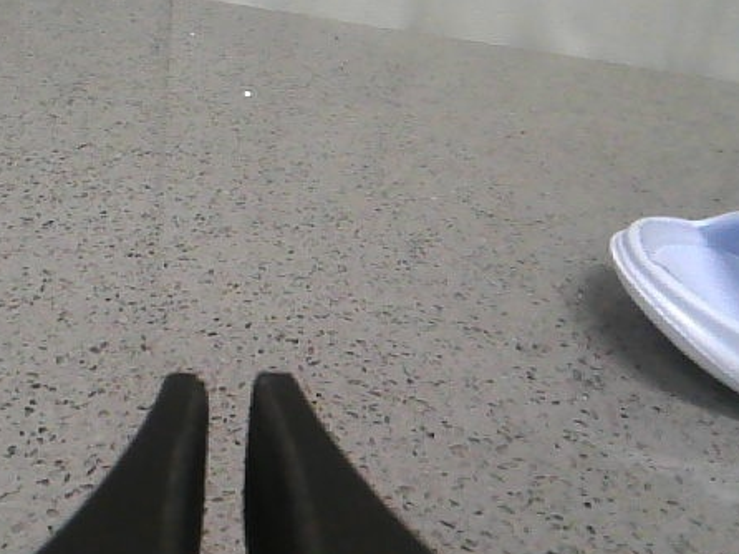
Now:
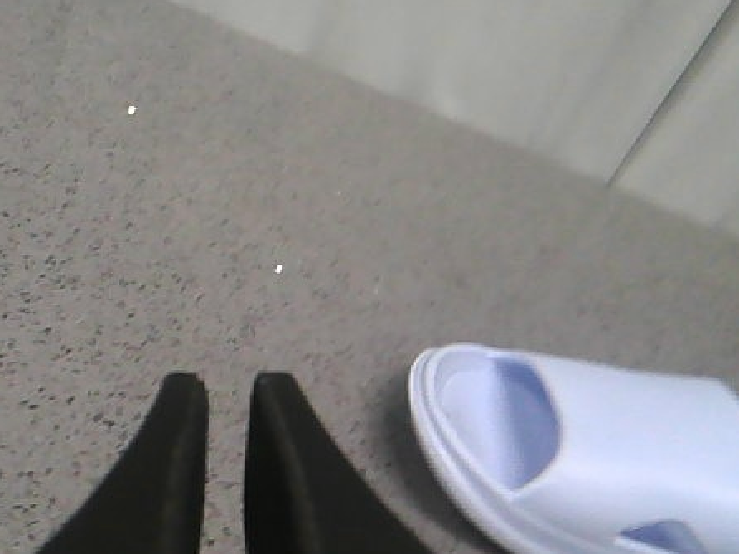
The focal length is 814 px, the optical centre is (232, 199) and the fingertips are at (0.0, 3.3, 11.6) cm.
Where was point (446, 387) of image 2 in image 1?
[657, 253]
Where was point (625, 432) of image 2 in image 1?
out of view
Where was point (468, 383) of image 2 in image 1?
[680, 254]
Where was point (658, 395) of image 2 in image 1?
out of view
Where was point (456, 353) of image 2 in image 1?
[657, 223]
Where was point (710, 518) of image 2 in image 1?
out of view
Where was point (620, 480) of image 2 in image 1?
out of view
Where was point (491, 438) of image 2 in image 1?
[724, 300]
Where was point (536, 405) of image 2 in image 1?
out of view
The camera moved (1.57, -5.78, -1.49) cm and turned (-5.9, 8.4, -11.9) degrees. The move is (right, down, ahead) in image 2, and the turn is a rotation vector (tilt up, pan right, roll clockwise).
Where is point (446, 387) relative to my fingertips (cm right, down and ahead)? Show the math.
In image 1: (657, 253)
Lens distortion: small
With the camera's turn undone = (657, 253) rotated by (5.9, -8.4, 11.9) degrees = (503, 238)
Parallax in y = 238 - 387 = -149 px
Pixels from centre = 238 - 199 = 39 px
Depth = (focal length * move down - pixels from centre * move ahead) / parallax = (814 * (-5.78) - 39 * (-1.49)) / (-149) = (-4704.92 - (-58.11)) / (-149) = -4646.81 / (-149) = 31.2 cm
Right of the camera = (x - centre x) * depth / focal length = (446 - 232) * 31.2 / 814 = 8.2 cm
Down from the camera = (y - centre y) * depth / focal length = (387 - 199) * 31.2 / 814 = 7.2 cm
Offset = (right, down, depth) - fingertips = (8.2, 7.2, 31.2) - (0.0, 3.3, 11.6) = (8.2, 3.9, 19.6) cm
Would the fingertips close on that exact spot? no
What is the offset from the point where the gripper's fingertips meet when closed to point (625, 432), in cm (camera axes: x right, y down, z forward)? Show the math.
In image 1: out of view, so can't triangulate
Depth by eye ≈ 29.7 cm
Right of the camera ≈ 14.1 cm
Down from the camera ≈ 8.4 cm
Offset = (right, down, depth) - fingertips = (14.1, 8.4, 29.7) - (0.0, 3.3, 11.6) = (14.1, 5.1, 18.1) cm
Would the fingertips close on that exact spot? no
